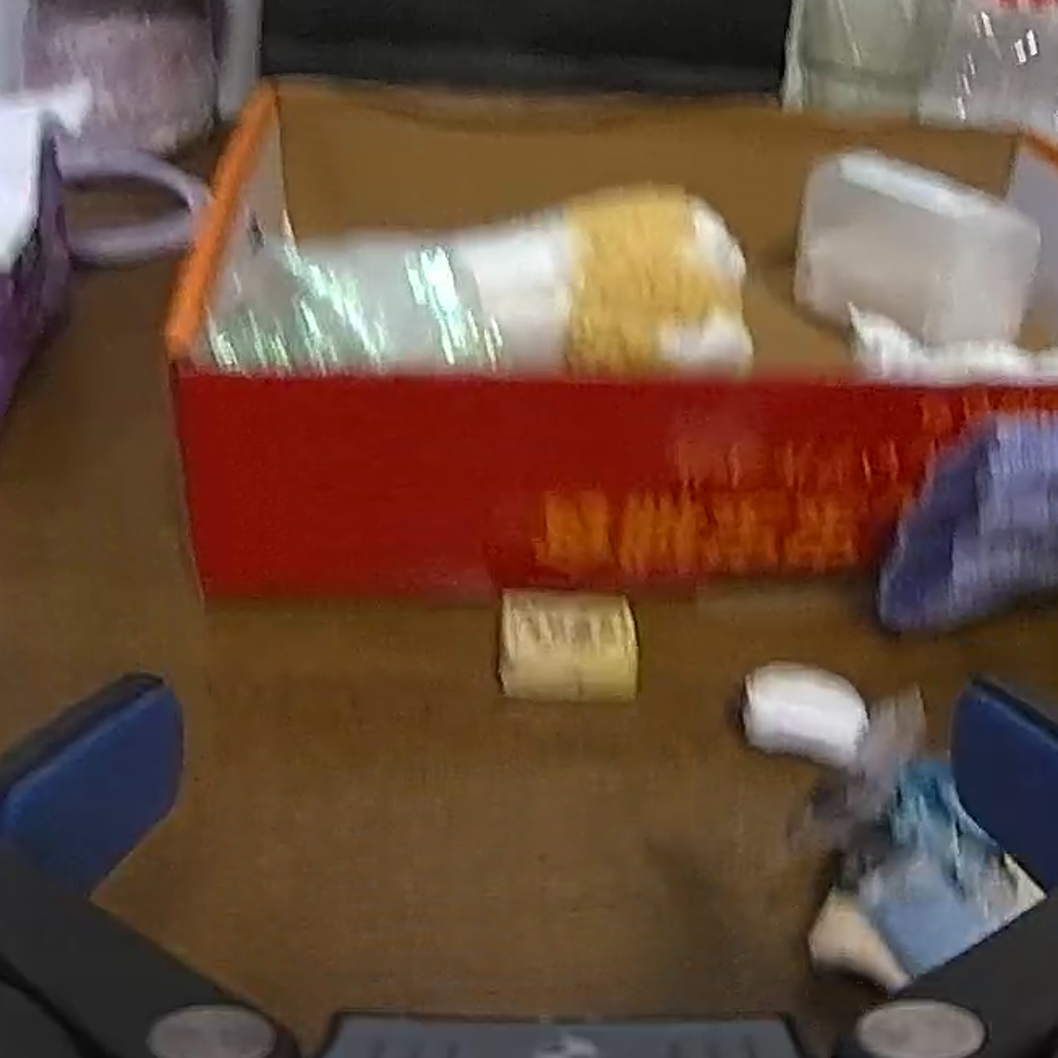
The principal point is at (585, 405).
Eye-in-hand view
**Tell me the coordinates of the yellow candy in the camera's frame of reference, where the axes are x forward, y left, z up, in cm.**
28.0, 0.0, -6.0

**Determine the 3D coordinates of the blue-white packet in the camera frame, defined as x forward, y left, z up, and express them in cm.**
21.6, -6.6, -9.0

